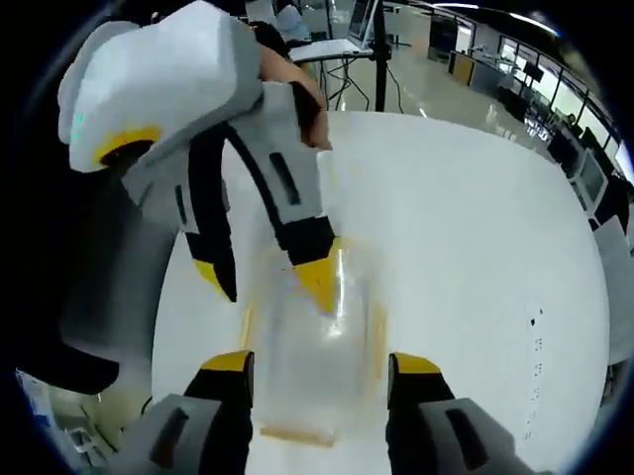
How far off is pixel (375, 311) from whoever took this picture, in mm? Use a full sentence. Along the camera's viewing axis, pixel (375, 311) is 224 mm out.
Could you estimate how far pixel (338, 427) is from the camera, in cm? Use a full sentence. Measured from the camera, pixel (338, 427) is 16.9 cm away.
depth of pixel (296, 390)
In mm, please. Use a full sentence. The distance between the lens and pixel (296, 390) is 194 mm.
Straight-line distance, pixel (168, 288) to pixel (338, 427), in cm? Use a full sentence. The real-world distance between pixel (168, 288) and pixel (338, 427) is approximately 30.4 cm.
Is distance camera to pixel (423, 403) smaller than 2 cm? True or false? false
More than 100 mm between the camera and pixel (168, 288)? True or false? true
